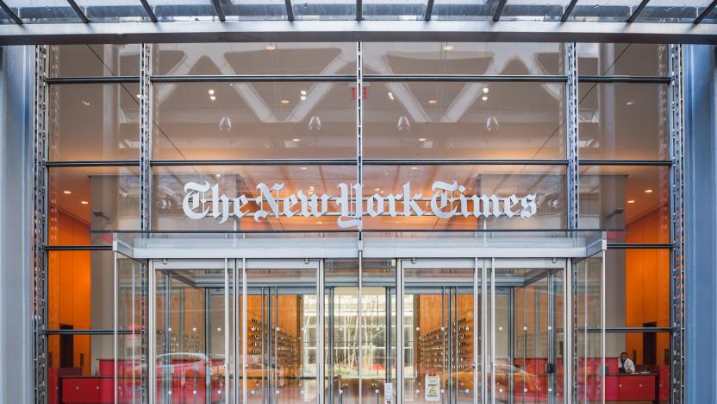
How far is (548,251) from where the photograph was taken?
13172 mm

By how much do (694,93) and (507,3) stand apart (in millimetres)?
4664

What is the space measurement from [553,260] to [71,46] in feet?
32.1

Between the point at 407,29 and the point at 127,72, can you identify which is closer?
the point at 407,29

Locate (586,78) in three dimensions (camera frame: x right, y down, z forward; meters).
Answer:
(4.32, -2.34, 14.38)

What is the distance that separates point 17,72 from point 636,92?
37.4ft

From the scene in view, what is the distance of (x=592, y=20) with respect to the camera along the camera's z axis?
11.6m

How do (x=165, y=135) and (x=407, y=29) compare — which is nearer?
(x=407, y=29)

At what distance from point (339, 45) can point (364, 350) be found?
5.70 metres

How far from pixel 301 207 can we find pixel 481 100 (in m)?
3.96

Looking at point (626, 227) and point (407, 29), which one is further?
point (626, 227)

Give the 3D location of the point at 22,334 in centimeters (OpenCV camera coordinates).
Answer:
(-595, 235, 1346)

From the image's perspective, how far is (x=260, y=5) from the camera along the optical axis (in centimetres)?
1129

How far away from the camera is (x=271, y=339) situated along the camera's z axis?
1390 cm

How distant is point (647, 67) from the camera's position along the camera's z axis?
1438 centimetres

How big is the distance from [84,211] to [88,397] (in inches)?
133

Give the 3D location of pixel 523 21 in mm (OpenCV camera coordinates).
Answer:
(2515, -2751, 11570)

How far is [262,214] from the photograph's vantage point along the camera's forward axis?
13.9m

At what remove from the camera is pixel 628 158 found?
14.2 m

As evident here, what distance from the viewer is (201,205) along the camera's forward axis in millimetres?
14016

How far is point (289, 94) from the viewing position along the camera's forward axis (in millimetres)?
14383
